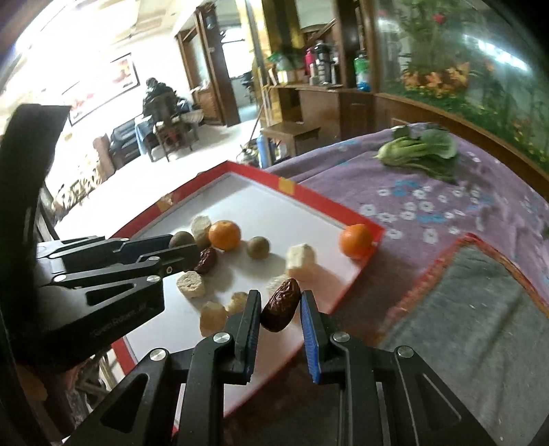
Q1. Which is nearer in depth, point (150,157) or the date at (280,304)?
A1. The date at (280,304).

Q2. Depth reading at point (308,293)?
A2. Around 11.2 cm.

Q3. Looking at this photo, what's the depth of point (313,70)?
A3. Around 126.2 cm.

Q4. Depth reading at point (424,222)?
A4. Around 22.7 cm.

Q5. From where the camera is, is point (105,194) the more distant one compared to point (193,359)? Write 1 for yes and 0 for no.
A5. 1

Q6. Estimate depth: point (358,98).
A6. Around 111.1 cm.

